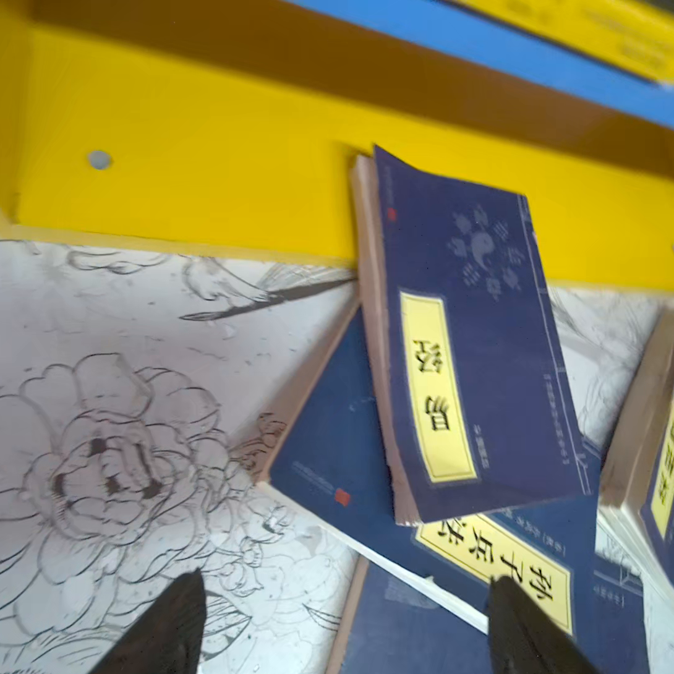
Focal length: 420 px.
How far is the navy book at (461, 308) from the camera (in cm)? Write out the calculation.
Real size ≈ 18.4 cm
Edges: (440, 177), (494, 510)
Apparent size = √((494 - 440)² + (510 - 177)²) = 337 px
Depth = focal length · real size / apparent size = 420 · 18.4 / 337 = 22.9 cm
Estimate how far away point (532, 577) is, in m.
0.21
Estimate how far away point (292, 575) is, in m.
0.19
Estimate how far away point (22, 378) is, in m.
0.17
